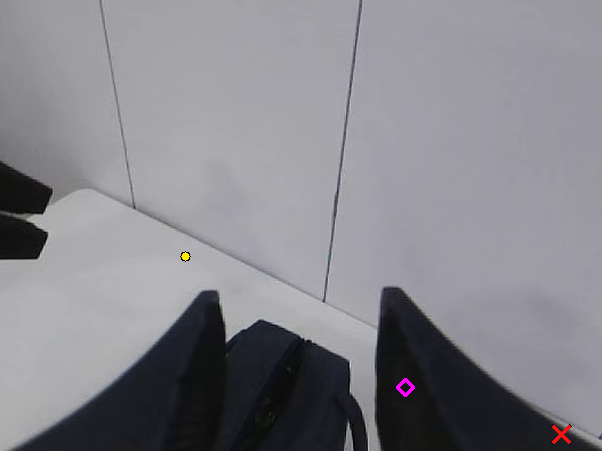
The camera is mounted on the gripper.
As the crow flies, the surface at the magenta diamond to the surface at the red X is 1 inch.
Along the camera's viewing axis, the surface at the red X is 3 inches out.
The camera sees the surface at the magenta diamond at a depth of 4 inches.
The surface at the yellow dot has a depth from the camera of 36 inches.
